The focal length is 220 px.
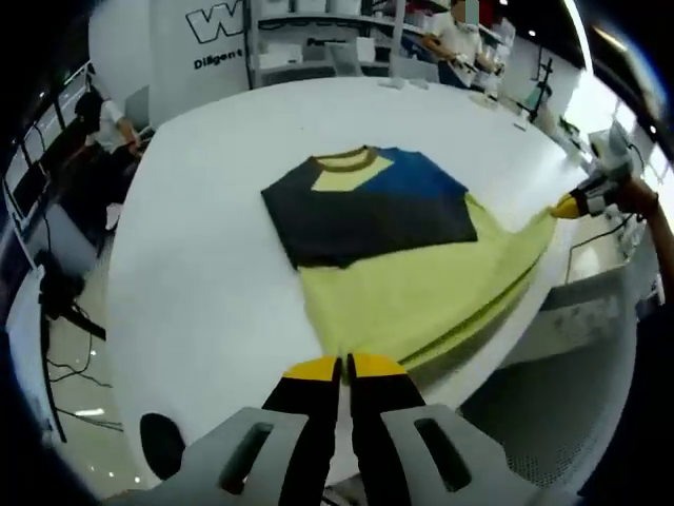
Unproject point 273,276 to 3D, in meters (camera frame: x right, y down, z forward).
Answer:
(-0.081, 0.028, 0.256)

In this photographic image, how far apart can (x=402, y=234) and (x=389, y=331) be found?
0.458 ft

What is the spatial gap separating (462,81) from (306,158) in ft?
5.356

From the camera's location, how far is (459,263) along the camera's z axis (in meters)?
0.277

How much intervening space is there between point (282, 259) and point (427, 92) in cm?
113.0

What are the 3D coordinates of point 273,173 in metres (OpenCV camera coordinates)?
(-0.122, -0.141, 0.368)

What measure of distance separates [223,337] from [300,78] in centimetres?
271.5

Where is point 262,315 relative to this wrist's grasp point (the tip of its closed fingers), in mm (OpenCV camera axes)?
(-84, 19, 104)

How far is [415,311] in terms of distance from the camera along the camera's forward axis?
235 millimetres

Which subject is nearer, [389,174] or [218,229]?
[218,229]

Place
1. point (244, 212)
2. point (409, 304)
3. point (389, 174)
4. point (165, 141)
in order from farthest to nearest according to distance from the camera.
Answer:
point (165, 141) > point (389, 174) > point (244, 212) > point (409, 304)

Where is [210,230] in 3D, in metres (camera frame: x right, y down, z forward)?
(-0.196, -0.033, 0.291)

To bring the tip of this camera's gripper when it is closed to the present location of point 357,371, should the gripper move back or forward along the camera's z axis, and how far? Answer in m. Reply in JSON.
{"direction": "back", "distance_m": 0.038}

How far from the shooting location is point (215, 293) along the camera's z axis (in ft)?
0.779

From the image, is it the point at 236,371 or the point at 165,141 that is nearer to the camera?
the point at 236,371

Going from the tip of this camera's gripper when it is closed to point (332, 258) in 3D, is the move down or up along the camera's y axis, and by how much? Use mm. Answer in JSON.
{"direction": "up", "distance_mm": 43}

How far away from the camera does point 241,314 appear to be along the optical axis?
0.227m

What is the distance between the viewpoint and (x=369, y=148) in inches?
16.56

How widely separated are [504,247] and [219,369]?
436mm

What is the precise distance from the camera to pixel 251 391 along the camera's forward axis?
18.0 centimetres

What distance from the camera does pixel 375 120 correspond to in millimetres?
531

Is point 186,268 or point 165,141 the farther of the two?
point 165,141

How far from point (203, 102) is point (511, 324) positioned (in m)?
2.815

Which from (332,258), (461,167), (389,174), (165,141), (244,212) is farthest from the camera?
(165,141)

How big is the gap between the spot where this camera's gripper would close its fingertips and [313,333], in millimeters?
106

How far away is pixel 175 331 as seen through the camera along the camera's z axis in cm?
20.4

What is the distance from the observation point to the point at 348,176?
36.3 centimetres
